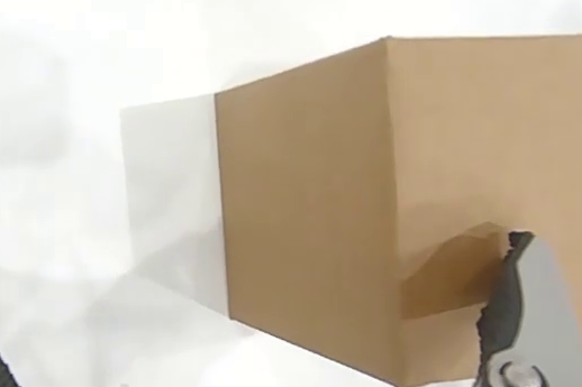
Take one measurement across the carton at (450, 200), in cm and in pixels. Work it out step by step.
True span ≈ 8.0 cm
Edges: (449, 39), (453, 379)
Span in the image = sqrt((453 - 449)^2 + (379 - 39)^2) = 340 px
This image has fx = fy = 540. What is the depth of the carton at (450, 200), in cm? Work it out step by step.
Depth = focal length * true span / span in the image = 540 * 8.0 / 340 = 12.7 cm
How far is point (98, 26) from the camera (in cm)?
16.2
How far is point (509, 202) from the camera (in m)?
0.12
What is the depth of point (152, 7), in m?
0.17
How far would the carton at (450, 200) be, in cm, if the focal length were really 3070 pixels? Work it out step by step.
Depth = focal length * true span / span in the image = 3070 * 8.0 / 340 = 72.2 cm
